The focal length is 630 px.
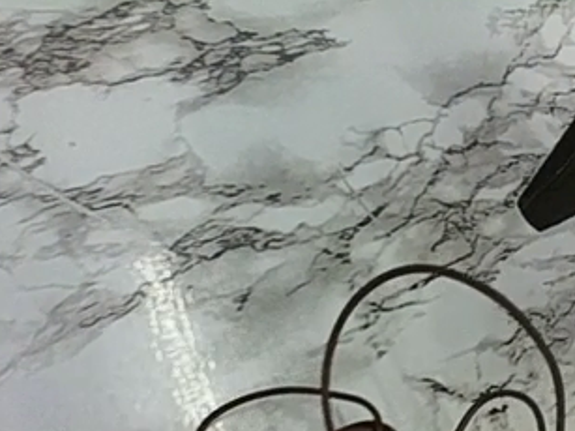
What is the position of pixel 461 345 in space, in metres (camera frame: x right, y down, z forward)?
(0.054, 0.041, 0.189)

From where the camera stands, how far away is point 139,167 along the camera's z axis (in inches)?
7.92

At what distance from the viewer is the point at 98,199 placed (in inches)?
7.60

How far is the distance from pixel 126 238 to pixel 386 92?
11.1cm

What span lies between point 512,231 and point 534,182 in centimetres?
8.0

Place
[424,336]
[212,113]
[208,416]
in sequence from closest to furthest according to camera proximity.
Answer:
[208,416] → [424,336] → [212,113]

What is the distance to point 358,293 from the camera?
7.59 inches

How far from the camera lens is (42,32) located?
0.724 feet

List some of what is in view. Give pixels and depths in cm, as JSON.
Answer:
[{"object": "worktop", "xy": [30, 148], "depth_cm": 19.8}]

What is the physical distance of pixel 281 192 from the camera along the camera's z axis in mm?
205

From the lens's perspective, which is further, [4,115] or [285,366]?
[4,115]

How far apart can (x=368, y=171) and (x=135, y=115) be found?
0.08m

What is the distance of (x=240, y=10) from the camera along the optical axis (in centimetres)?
24.2

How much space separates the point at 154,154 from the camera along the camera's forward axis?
20.4 centimetres

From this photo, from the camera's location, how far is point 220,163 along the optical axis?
207 mm

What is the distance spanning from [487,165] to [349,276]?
0.242 feet

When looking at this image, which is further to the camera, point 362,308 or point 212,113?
point 212,113

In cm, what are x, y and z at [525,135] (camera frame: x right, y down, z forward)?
(9.4, -3.2, 23.7)
